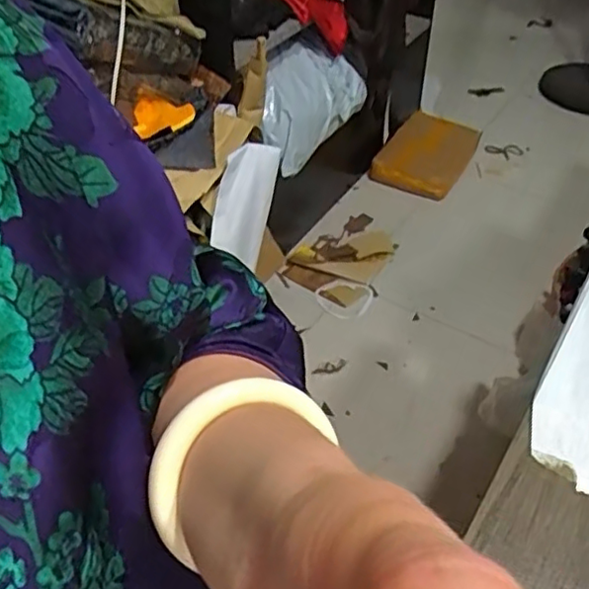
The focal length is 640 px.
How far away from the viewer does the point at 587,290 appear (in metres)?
0.552

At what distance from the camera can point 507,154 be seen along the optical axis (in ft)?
5.901

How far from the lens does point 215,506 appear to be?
0.678 ft

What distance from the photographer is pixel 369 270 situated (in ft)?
5.102

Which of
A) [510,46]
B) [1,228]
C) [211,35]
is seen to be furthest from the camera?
[510,46]

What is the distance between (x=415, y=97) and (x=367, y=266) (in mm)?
659

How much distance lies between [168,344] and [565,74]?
7.103ft

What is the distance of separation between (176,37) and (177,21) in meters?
0.023

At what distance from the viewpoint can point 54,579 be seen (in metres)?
0.216

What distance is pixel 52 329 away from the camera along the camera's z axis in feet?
0.709

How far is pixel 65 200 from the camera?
0.239 meters

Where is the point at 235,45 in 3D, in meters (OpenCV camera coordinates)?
(-0.098, -0.414, 1.077)

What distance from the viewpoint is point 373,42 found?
132.8 centimetres

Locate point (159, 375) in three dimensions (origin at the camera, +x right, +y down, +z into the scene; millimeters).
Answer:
(-61, 36, 289)

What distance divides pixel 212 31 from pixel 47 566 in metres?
1.042

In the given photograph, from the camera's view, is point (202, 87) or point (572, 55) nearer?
point (202, 87)

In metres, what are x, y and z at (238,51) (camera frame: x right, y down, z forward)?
(-0.094, -0.407, 1.085)

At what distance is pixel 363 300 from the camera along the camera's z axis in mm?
1526

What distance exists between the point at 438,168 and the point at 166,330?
1.476 m

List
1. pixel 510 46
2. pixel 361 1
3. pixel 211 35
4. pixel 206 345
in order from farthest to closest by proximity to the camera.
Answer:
pixel 510 46 > pixel 361 1 > pixel 211 35 > pixel 206 345

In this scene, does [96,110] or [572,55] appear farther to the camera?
[572,55]

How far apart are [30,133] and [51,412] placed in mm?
98
